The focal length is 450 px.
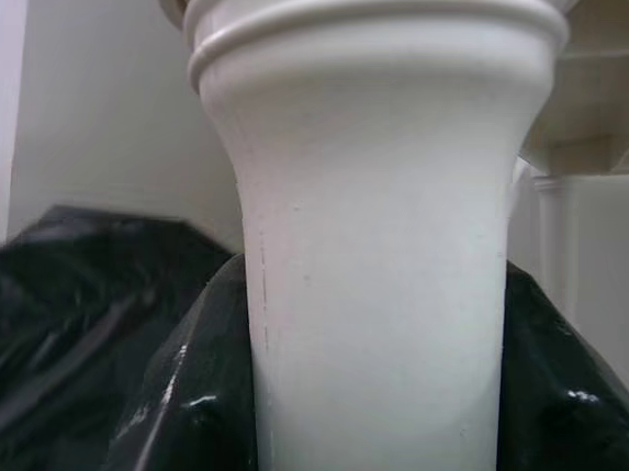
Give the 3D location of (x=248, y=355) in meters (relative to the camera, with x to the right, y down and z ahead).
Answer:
(-0.009, 0.017, 0.063)

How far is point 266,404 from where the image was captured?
64mm

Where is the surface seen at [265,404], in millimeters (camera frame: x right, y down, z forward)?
(-7, 24, 64)

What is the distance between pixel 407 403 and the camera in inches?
2.25

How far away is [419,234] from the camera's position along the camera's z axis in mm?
55

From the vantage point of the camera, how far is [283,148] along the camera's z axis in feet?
0.19

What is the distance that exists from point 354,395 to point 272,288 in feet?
0.06

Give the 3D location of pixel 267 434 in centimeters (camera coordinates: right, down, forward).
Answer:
(-0.7, 2.9, 6.5)

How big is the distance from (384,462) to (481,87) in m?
0.05

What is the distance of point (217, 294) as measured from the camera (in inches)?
2.77

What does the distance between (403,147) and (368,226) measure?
0.034ft

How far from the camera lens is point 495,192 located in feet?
0.20

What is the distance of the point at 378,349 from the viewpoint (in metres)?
0.06

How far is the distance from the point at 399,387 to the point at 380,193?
0.03 metres

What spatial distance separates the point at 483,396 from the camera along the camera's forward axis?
0.06 meters

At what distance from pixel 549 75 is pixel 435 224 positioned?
0.03 metres

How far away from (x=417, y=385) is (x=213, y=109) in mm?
47

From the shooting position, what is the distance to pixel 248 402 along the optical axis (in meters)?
0.06
